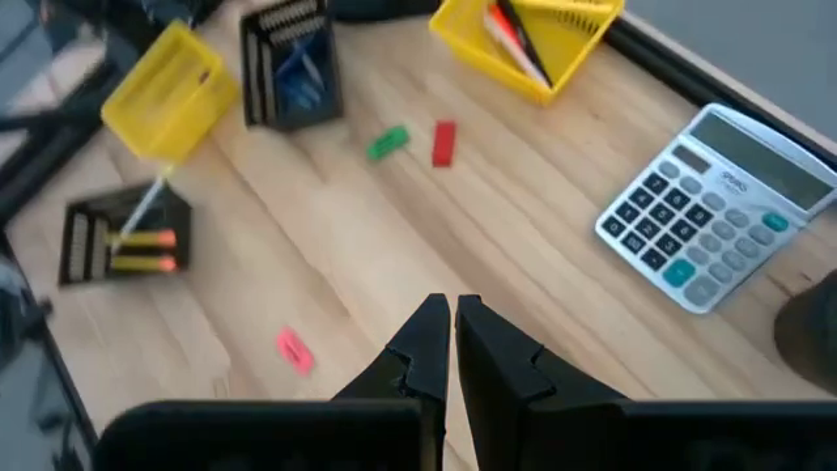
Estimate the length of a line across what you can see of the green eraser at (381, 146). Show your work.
Physical span ≈ 5.1 cm
Endpoints: (367, 155), (406, 131)
Span in pixels = √((406 - 367)² + (155 - 131)²) = 46 px
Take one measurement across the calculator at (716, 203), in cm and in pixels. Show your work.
Physical span ≈ 11.9 cm
Endpoints: (662, 150), (769, 255)
Span in pixels = √((769 - 662)² + (255 - 150)²) = 150 px
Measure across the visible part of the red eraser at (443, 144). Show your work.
Physical span ≈ 5.1 cm
Endpoints: (441, 166), (447, 120)
Span in pixels = √((447 - 441)² + (166 - 120)²) = 46 px
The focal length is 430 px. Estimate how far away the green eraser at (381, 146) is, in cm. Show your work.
Distance from the camera = focal length · physical span / span in pixels = 430 · 5.1 / 46 = 47.7 cm
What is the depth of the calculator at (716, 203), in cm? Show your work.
Distance from the camera = focal length · physical span / span in pixels = 430 · 11.9 / 150 = 34.1 cm
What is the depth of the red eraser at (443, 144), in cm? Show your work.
Distance from the camera = focal length · physical span / span in pixels = 430 · 5.1 / 46 = 47.7 cm
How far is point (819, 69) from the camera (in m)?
0.389
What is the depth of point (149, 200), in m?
0.493
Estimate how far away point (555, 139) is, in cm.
42.9
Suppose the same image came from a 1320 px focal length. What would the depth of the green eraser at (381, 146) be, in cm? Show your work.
Distance from the camera = focal length · physical span / span in pixels = 1320 · 5.1 / 46 = 146.3 cm
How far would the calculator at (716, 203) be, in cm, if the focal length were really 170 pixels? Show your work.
Distance from the camera = focal length · physical span / span in pixels = 170 · 11.9 / 150 = 13.5 cm
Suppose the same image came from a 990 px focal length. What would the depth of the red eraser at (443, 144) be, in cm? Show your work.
Distance from the camera = focal length · physical span / span in pixels = 990 · 5.1 / 46 = 109.8 cm
